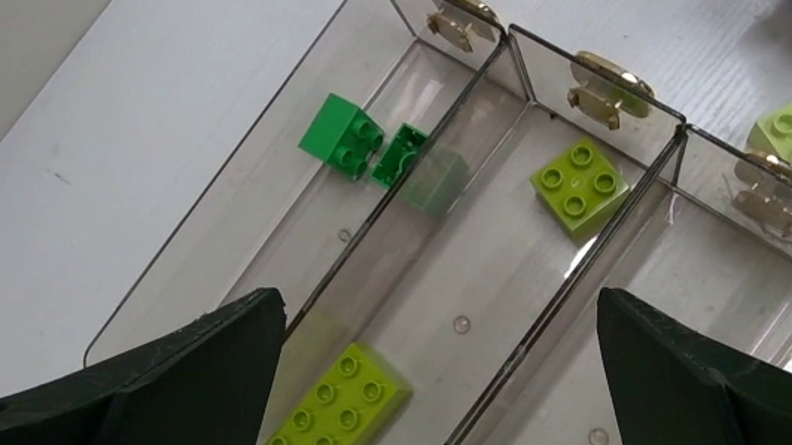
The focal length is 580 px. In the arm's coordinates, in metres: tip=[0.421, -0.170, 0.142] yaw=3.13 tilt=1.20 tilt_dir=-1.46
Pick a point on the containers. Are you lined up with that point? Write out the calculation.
Containers: pixel (469, 319)
Going straight down, the gripper lands at: (525, 346)
Error right in the picture: about -0.027 m
Error up in the picture: about 0.014 m
Picture right, in the arm's axes = (cos(yaw), sin(yaw)) = (cos(3.13), sin(3.13)) = (-1.000, 0.012)
Picture up, in the arm's axes = (-sin(yaw), cos(yaw)) = (-0.012, -1.000)
Move = error right * picture right + error up * picture up = -0.027 * (-1.000, 0.012) + 0.014 * (-0.012, -1.000) = (0.027, -0.014) m
Target = tip + move = (0.421, -0.170) + (0.027, -0.014) = (0.448, -0.184) m
Distance to move = sqrt(0.027^2 + (-0.014)^2) = 0.030 m
Lined up (within 0.02 m)? 0.030 >= 0.02, so no
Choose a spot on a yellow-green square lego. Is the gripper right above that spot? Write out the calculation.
Yellow-green square lego: pixel (579, 185)
Going straight down, the gripper lands at: (525, 346)
Error right in the picture: about 0.029 m
Error up in the picture: about 0.065 m
Picture right, in the arm's axes = (cos(yaw), sin(yaw)) = (cos(3.13), sin(3.13)) = (-1.000, 0.012)
Picture up, in the arm's axes = (-sin(yaw), cos(yaw)) = (-0.012, -1.000)
Move = error right * picture right + error up * picture up = 0.029 * (-1.000, 0.012) + 0.065 * (-0.012, -1.000) = (-0.030, -0.065) m
Target = tip + move = (0.421, -0.170) + (-0.030, -0.065) = (0.391, -0.235) m
Distance to move = sqrt((-0.030)^2 + (-0.065)^2) = 0.072 m
Lined up (within 0.02 m)? 0.072 >= 0.02, so no
